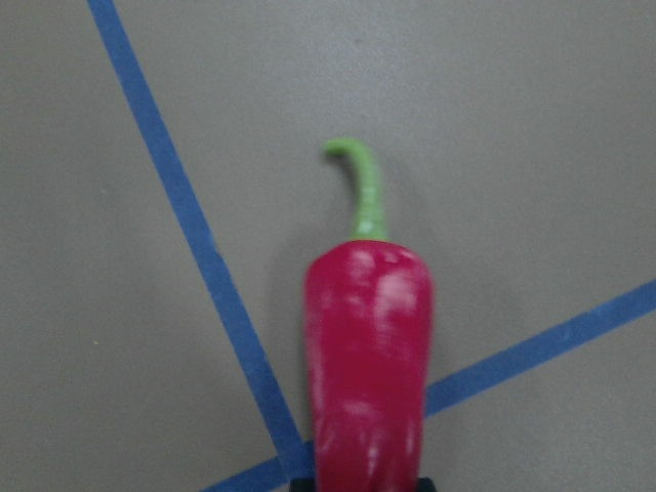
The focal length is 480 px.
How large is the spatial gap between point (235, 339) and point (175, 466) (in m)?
0.050

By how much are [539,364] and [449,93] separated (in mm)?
110

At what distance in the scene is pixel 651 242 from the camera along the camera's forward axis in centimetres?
17.9

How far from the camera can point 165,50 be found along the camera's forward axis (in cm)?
19.9

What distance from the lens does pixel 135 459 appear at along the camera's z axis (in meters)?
0.174

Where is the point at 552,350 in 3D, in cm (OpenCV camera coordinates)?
(8.3, 3.8, 17.5)

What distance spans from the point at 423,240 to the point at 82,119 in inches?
5.77

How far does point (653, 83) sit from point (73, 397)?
0.842 feet

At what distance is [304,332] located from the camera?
180mm

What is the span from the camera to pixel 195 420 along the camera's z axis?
175mm

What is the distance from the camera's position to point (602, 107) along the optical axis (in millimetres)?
190

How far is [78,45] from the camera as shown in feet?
0.653

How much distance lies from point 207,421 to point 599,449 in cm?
14.2

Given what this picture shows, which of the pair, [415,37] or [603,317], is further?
[415,37]

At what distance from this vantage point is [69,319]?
182mm

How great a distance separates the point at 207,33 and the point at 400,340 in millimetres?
147

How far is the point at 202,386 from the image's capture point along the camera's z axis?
177 mm

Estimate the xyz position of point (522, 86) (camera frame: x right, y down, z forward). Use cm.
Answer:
(7.9, -6.5, 19.2)

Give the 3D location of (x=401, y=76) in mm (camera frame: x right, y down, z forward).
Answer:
(30, -70, 195)

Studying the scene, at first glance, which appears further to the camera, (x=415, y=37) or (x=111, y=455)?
(x=415, y=37)
